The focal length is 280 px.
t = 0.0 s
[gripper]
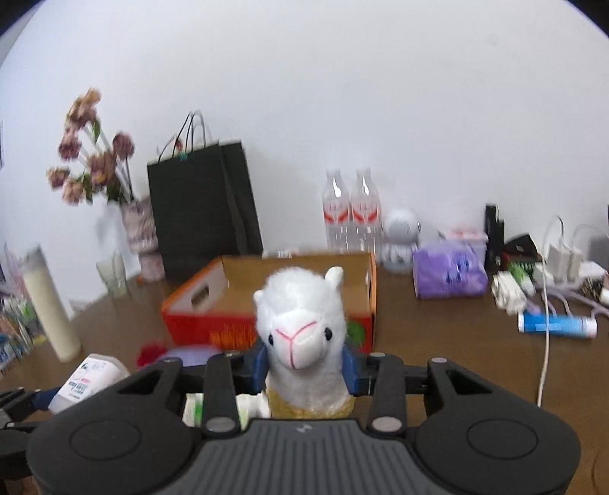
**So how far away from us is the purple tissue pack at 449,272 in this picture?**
Roughly 0.446 m.

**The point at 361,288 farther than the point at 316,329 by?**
Roughly 0.413 m.

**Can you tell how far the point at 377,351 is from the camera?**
Roughly 0.364 m.

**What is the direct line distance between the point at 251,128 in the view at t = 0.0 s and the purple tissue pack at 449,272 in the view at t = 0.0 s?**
Roughly 0.537 m.

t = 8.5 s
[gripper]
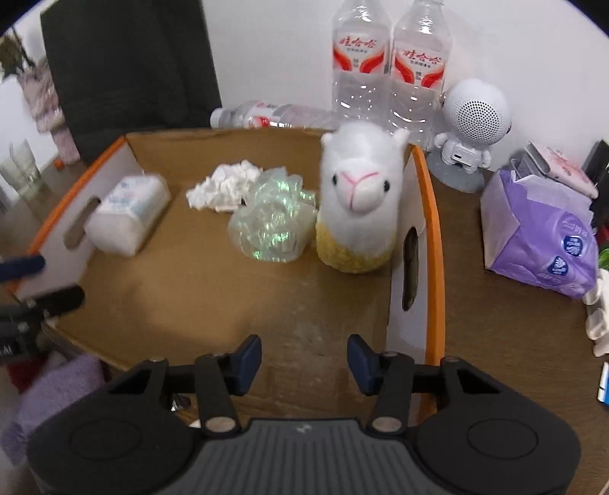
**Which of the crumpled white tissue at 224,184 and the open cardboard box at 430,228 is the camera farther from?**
The crumpled white tissue.

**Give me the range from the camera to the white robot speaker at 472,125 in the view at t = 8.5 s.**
Roughly 0.226 m.

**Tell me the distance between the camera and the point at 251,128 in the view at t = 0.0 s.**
Roughly 0.603 m.

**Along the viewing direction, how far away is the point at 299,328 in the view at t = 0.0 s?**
Roughly 0.113 m.

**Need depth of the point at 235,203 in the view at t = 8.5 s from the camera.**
Roughly 0.244 m.

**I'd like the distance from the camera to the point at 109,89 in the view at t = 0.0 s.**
Roughly 0.618 m.

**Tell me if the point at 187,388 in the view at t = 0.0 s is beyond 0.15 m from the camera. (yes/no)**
No.

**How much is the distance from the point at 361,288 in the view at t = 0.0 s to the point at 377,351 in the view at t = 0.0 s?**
Roughly 0.182 m.

